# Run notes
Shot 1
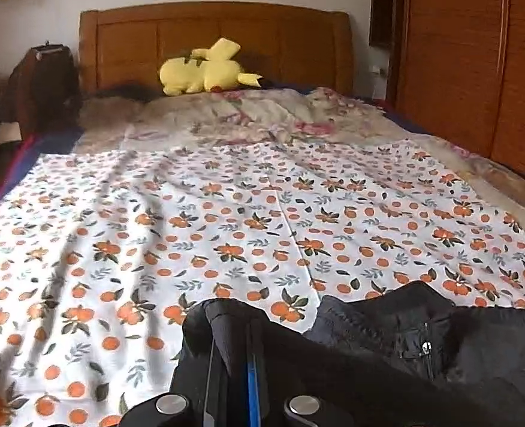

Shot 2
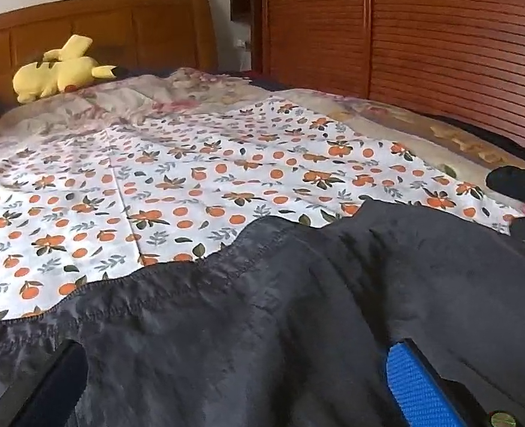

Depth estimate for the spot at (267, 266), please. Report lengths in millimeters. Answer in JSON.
{"answer_mm": 284}
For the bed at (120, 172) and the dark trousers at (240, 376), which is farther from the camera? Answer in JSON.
{"answer": "bed"}
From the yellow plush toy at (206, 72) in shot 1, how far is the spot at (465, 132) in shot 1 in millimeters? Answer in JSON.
{"answer_mm": 1175}
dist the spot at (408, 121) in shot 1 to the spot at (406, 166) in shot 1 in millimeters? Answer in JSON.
{"answer_mm": 637}
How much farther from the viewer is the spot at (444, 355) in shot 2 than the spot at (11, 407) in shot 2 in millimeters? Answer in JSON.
{"answer_mm": 150}
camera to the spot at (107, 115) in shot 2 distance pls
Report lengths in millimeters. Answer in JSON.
{"answer_mm": 1162}
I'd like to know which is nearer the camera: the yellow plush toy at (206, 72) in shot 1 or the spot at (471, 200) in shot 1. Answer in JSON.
{"answer": "spot at (471, 200) in shot 1"}
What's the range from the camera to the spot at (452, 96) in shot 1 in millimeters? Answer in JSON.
{"answer_mm": 1332}
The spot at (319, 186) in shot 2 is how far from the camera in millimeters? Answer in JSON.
{"answer_mm": 568}
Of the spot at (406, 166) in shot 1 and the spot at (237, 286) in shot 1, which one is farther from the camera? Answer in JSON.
{"answer": "spot at (406, 166) in shot 1"}
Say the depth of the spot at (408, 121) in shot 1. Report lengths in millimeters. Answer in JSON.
{"answer_mm": 1540}
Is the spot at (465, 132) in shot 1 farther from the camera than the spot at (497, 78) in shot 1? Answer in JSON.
{"answer": true}
